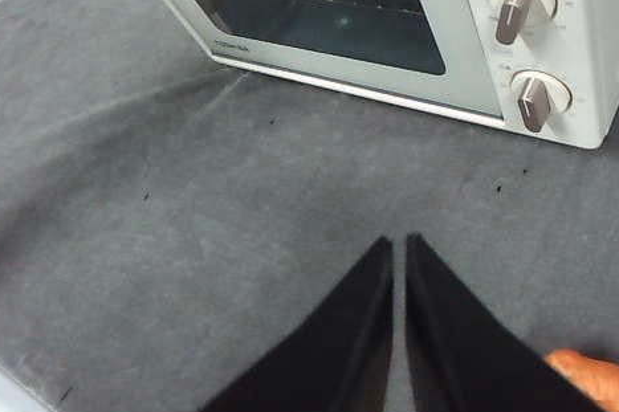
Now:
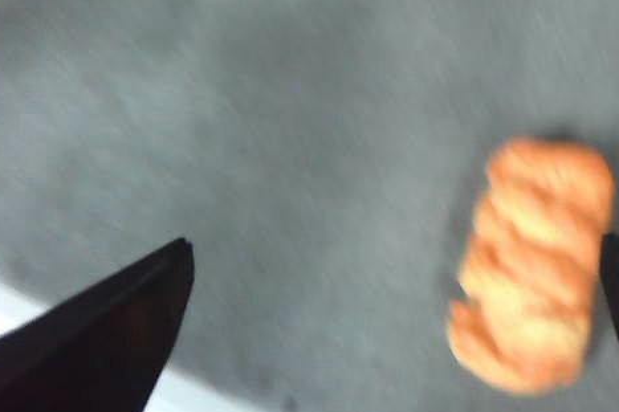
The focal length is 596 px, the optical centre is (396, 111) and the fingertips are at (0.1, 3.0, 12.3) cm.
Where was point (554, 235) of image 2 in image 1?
out of view
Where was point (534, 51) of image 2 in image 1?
[579, 265]
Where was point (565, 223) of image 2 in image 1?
out of view
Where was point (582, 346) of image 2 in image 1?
out of view
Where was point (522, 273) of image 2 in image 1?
out of view
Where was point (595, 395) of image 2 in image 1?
out of view
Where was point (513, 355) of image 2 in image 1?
out of view
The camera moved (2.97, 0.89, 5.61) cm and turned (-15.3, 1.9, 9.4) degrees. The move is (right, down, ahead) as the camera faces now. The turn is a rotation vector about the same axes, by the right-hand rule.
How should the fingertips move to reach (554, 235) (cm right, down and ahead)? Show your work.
Match in image 1: out of view, so can't triangulate
Estimated depth: about 25.7 cm
Right of the camera = (x - centre x) * depth / focal length = (554 - 396) * 25.7 / 596 = 6.8 cm
Down from the camera = (y - centre y) * depth / focal length = (235 - 111) * 25.7 / 596 = 5.3 cm
Offset = (right, down, depth) - fingertips = (6.8, 5.3, 25.7) - (0.1, 3.0, 12.3) = (6.7, 2.3, 13.4) cm
Is that point where the fingertips would close? no
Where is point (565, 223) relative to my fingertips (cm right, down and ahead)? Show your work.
Match in image 1: out of view, so can't triangulate
Estimated depth: about 25.8 cm
Right of the camera = (x - centre x) * depth / focal length = (565 - 396) * 25.8 / 596 = 7.3 cm
Down from the camera = (y - centre y) * depth / focal length = (223 - 111) * 25.8 / 596 = 4.8 cm
Offset = (right, down, depth) - fingertips = (7.3, 4.8, 25.8) - (0.1, 3.0, 12.3) = (7.2, 1.8, 13.5) cm
Is that point where the fingertips would close? no
